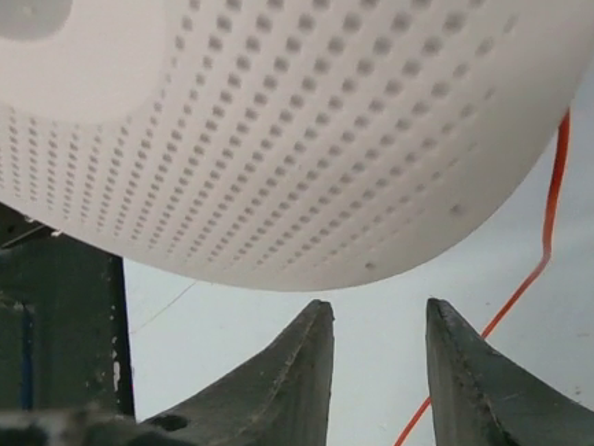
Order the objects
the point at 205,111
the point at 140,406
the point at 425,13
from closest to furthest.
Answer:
the point at 425,13
the point at 205,111
the point at 140,406

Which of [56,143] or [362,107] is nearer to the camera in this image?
[362,107]

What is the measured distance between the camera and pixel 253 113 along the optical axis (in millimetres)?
98

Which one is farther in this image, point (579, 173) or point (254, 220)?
point (579, 173)

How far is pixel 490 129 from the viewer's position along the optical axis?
0.090 m

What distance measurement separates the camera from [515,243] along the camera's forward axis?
0.254 metres

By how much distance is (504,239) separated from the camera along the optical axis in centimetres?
25.7

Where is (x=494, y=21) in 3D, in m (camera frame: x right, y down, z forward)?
(0.026, -0.027, 0.076)

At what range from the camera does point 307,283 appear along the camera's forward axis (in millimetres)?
139

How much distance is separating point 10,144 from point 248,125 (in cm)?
7.1

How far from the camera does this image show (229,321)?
1.006ft

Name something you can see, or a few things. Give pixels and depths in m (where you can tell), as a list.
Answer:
- cable (549,223)
- perforated flange (276,92): 0.092 m

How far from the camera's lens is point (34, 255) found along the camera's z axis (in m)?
0.386

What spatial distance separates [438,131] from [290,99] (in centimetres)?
2.3

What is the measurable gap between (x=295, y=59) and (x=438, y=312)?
68mm

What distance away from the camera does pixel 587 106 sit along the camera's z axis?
0.264m

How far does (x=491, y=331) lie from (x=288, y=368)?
0.558 feet

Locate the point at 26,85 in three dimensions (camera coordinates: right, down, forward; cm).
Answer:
(-5.1, -2.6, 12.2)
